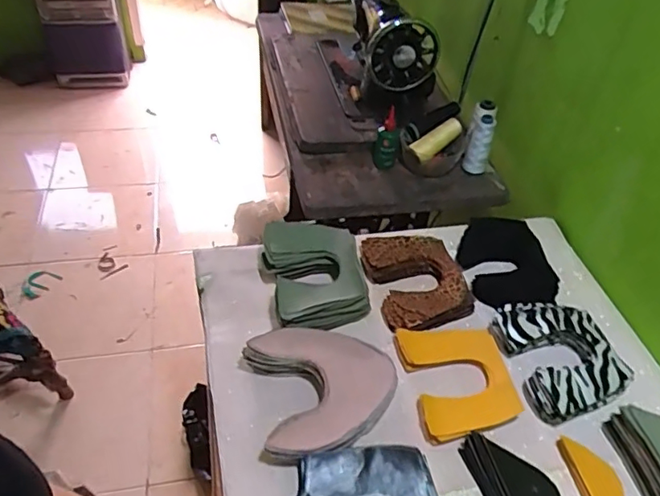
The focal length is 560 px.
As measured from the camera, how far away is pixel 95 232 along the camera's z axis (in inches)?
85.11

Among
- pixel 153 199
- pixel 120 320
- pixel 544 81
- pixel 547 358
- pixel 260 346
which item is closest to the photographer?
pixel 260 346

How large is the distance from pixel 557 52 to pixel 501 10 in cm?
20.0

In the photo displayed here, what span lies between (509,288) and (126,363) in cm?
120.6

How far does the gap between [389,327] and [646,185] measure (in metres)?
0.410

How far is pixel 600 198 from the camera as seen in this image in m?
0.888

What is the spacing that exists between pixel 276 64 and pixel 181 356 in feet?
2.856

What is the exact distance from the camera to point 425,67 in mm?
1114

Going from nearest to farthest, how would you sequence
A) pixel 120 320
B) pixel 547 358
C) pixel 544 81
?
pixel 547 358 → pixel 544 81 → pixel 120 320

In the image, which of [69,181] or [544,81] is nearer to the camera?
[544,81]

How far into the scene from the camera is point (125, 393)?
1.532m

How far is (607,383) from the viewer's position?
0.685 meters

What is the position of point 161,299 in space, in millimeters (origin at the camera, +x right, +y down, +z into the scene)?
(-546, 167, 1795)

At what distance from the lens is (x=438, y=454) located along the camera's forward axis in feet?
2.149

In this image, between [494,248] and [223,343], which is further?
[494,248]

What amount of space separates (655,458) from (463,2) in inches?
45.43

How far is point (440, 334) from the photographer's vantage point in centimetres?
76.8

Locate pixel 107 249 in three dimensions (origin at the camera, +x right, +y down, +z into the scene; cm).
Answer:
(-78.8, 0.6, 196.5)

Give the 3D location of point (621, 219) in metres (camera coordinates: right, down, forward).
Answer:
(0.440, -0.043, 0.846)

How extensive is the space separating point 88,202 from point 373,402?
185.1 cm

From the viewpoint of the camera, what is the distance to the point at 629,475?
2.106 feet

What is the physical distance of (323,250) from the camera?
0.816 meters

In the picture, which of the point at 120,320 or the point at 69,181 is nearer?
the point at 120,320
